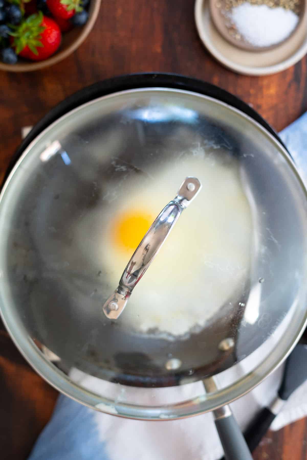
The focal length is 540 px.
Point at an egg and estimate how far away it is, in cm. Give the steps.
Pixel: (185, 250)
Endpoints: (138, 331), (221, 155)
Span in pixels = sqrt((221 - 138)^2 + (331 - 155)^2) = 195 px
Real span: about 14.1 cm
Depth = focal length * real span / span in pixels = 540 * 14.1 / 195 = 39.0 cm
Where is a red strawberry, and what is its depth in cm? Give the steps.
Pixel: (36, 37)
Endpoints: (13, 47), (59, 28)
Span in pixels = sqrt((59 - 13)^2 + (47 - 28)^2) = 50 px
Real span: about 4.2 cm
Depth = focal length * real span / span in pixels = 540 * 4.2 / 50 = 45.4 cm
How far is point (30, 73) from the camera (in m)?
0.481
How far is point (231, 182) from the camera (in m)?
0.400
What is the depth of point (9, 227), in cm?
40.4
